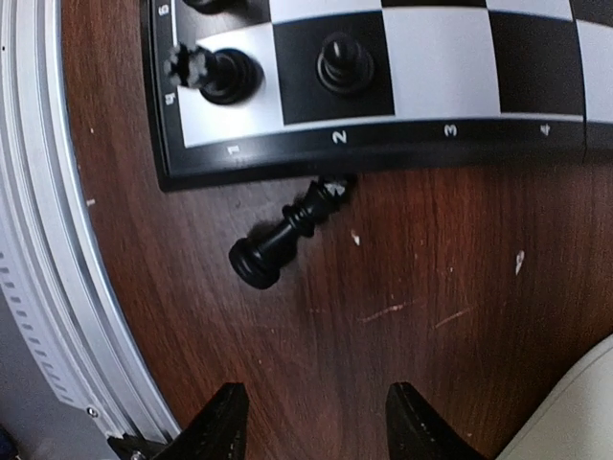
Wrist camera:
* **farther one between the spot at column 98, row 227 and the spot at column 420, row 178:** The spot at column 98, row 227
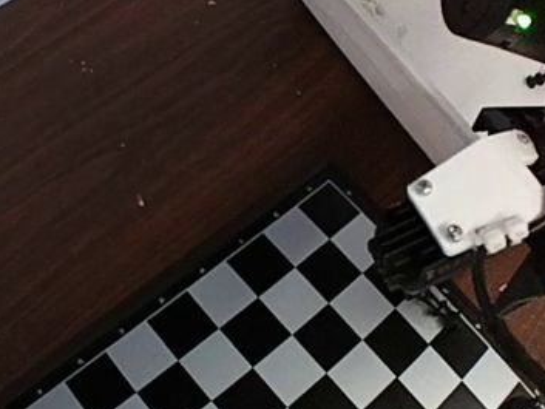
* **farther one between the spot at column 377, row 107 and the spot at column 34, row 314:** The spot at column 377, row 107
